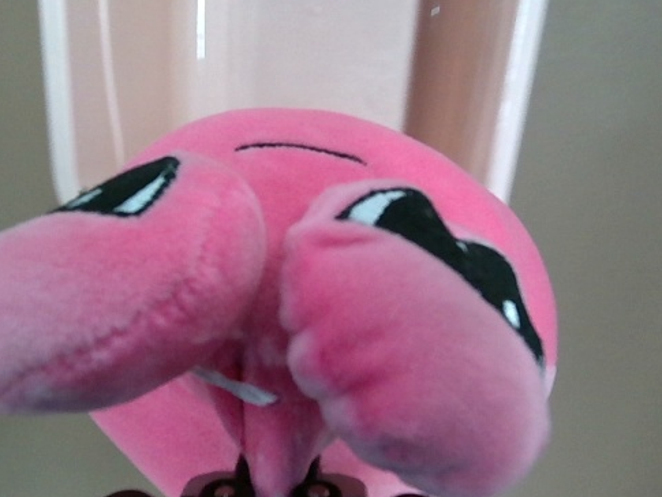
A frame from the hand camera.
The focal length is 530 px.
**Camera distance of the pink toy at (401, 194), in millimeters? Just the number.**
104

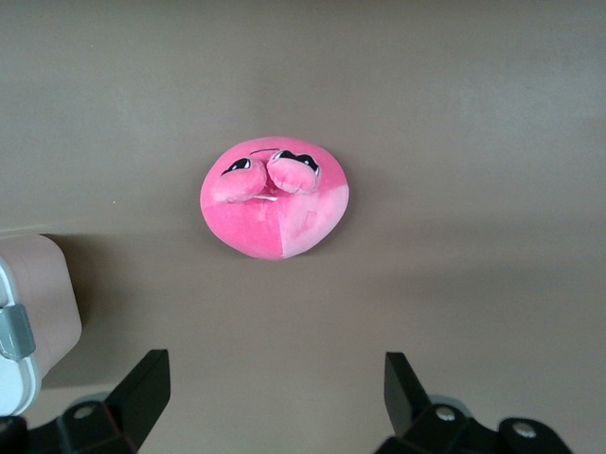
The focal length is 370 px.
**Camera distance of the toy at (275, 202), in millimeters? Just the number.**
403

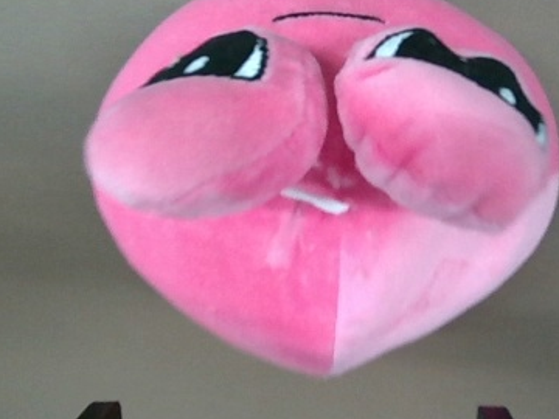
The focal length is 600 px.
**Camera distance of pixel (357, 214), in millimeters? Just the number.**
171

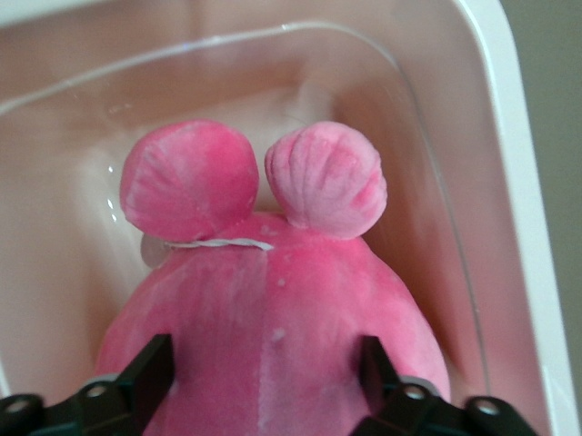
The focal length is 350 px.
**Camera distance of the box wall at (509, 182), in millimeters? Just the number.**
129

